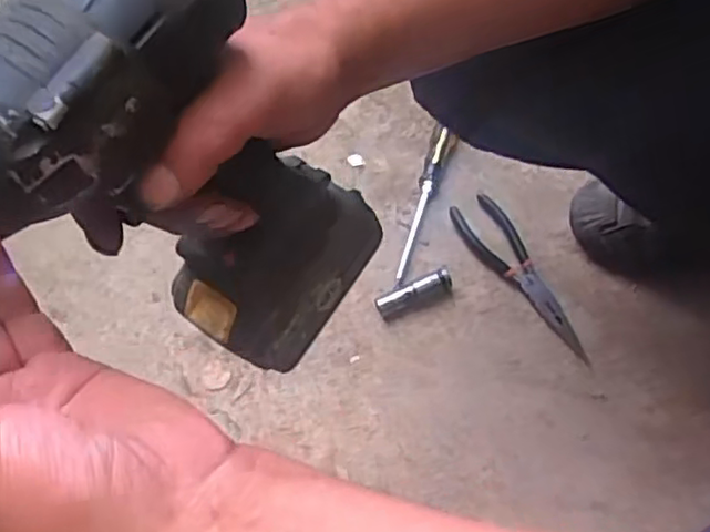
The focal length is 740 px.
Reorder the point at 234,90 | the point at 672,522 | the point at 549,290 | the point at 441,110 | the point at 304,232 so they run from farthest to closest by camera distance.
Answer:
1. the point at 549,290
2. the point at 672,522
3. the point at 441,110
4. the point at 304,232
5. the point at 234,90

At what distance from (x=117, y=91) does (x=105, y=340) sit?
20.35 inches

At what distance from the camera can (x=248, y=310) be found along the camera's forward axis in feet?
1.281

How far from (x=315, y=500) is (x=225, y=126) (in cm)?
14.1

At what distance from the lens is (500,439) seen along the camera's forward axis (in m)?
0.679

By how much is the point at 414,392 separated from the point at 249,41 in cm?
46.3

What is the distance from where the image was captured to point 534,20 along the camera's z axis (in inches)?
14.98

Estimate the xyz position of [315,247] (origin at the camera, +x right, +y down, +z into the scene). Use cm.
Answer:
(-2.1, -1.0, 39.4)

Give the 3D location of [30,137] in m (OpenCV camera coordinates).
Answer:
(-0.102, -0.040, 0.229)

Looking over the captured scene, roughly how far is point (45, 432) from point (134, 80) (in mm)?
115

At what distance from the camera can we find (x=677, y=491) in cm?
66.2

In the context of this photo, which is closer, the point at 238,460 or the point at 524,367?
the point at 238,460

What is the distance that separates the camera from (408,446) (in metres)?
0.678

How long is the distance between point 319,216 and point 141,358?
15.31 inches

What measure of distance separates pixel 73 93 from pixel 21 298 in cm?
9.5

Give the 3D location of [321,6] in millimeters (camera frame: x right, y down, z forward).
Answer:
(-15, -118, 332)

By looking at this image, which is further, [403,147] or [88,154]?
[403,147]

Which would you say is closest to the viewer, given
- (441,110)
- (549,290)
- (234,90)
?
(234,90)

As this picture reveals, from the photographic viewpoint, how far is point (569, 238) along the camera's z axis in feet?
2.491

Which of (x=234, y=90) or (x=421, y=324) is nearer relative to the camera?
(x=234, y=90)

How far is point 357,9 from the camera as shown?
330 mm

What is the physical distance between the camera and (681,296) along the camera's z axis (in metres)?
0.733

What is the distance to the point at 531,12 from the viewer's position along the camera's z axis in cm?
37.5
